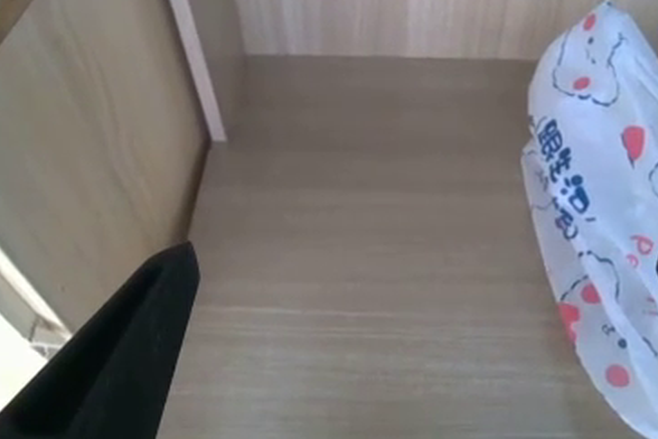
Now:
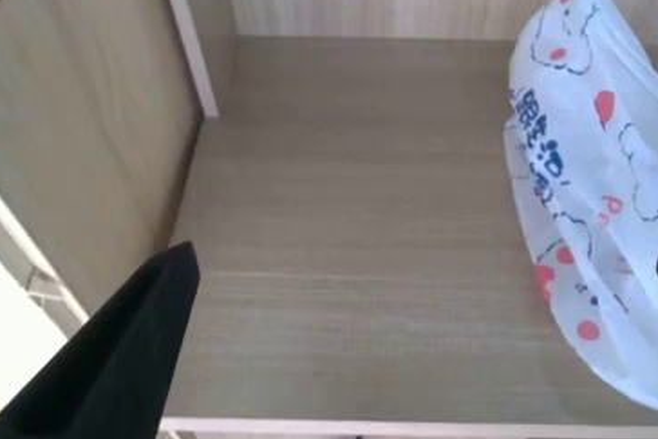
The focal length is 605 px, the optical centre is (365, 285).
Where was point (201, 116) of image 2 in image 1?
[208, 141]
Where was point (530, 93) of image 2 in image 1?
[552, 123]
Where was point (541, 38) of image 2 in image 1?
[563, 66]
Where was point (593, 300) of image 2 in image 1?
[622, 343]
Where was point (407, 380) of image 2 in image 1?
[426, 425]
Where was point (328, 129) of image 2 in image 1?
[339, 154]
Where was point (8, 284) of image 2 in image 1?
[9, 335]
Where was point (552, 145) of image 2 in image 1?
[577, 180]
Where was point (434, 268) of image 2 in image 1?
[452, 303]
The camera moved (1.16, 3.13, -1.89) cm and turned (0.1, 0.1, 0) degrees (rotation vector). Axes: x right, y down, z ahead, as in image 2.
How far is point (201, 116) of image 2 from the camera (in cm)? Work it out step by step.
Match in image 1: (208, 141)
Lens distortion: small
With the camera's turn undone = (208, 141) rotated by (-0.1, -0.1, 0) degrees = (207, 142)
Parallax in y = 142 - 116 = 26 px
Pixels from centre = 142 - 285 = -143 px
Depth = (focal length * move down - pixels from centre * move ahead) / parallax = (605 * 3.13 - (-143) * (-1.89)) / 26 = (1893.65 - 270.27) / 26 = 1623.38 / 26 = 62.4 cm
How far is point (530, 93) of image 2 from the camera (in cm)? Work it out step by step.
Match in image 1: (552, 123)
Lens distortion: small
With the camera's turn undone = (552, 123) rotated by (-0.1, -0.1, 0) degrees = (551, 124)
Parallax in y = 124 - 93 = 31 px
Pixels from centre = 124 - 285 = -161 px
Depth = (focal length * move down - pixels from centre * move ahead) / parallax = (605 * 3.13 - (-161) * (-1.89)) / 31 = (1893.65 - 304.29) / 31 = 1589.36 / 31 = 51.3 cm
